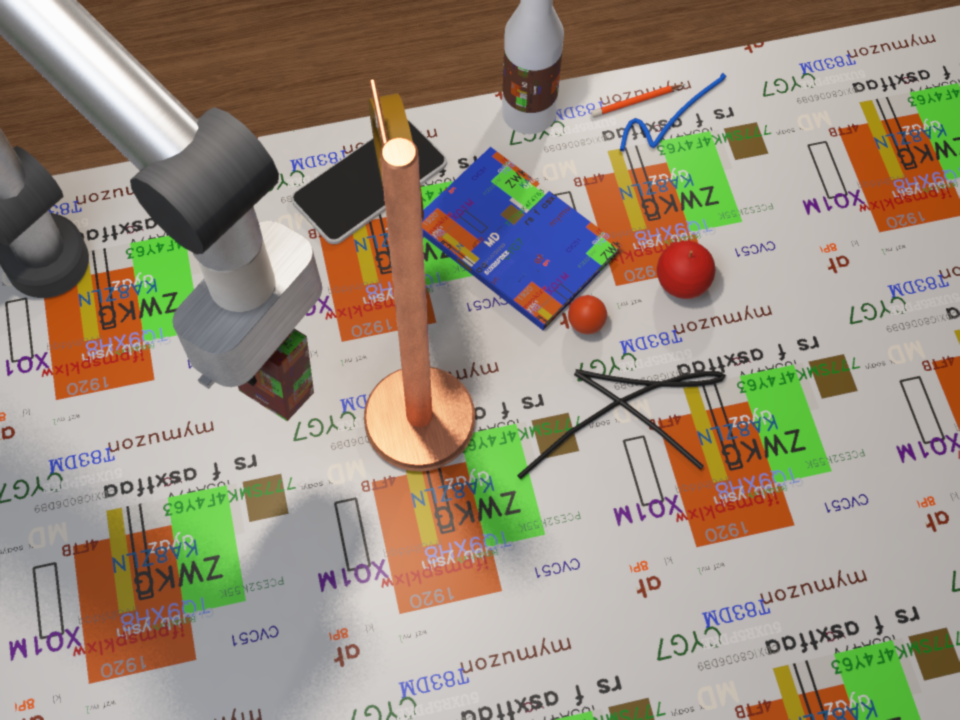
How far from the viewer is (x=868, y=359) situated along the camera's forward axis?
144.3 centimetres

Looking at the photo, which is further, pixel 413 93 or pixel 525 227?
pixel 413 93

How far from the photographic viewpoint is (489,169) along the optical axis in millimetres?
1518

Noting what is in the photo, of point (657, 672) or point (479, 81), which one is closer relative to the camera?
point (657, 672)

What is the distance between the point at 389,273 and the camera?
1.480 metres

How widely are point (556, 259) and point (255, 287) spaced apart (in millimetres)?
525

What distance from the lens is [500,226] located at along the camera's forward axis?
4.883 ft

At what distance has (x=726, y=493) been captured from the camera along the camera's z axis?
4.529ft

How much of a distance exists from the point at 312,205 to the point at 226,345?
0.511 metres

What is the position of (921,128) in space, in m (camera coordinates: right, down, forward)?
(0.485, -0.254, 1.562)

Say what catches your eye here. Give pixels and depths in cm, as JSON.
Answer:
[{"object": "book", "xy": [517, 237], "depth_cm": 148.3}, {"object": "phone", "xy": [357, 189], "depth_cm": 151.3}]

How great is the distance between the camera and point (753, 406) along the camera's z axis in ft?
4.657

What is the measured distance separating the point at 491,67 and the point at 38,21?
1504 mm

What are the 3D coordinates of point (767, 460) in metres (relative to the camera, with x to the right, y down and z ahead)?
(0.282, 0.099, 1.395)

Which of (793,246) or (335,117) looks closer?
(793,246)

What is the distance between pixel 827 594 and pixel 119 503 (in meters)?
0.680

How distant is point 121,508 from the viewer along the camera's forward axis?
136.9 centimetres

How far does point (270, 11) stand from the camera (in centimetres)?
238.3
